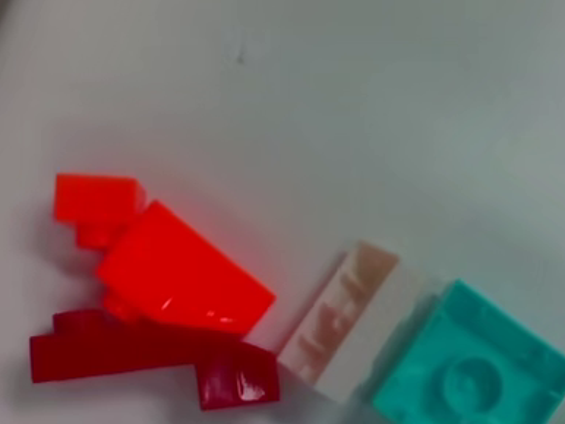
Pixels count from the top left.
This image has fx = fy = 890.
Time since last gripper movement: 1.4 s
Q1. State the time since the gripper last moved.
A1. 1.4 s

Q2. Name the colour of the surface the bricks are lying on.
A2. Pale grey

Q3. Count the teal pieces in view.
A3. There is one teal piece.

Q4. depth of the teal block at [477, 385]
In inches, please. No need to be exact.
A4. 7 inches.

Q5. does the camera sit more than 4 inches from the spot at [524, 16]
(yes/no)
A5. Yes.

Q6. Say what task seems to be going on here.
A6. It looks like small plastic building bricks are being handled or sorted, though no action is clearly visible.

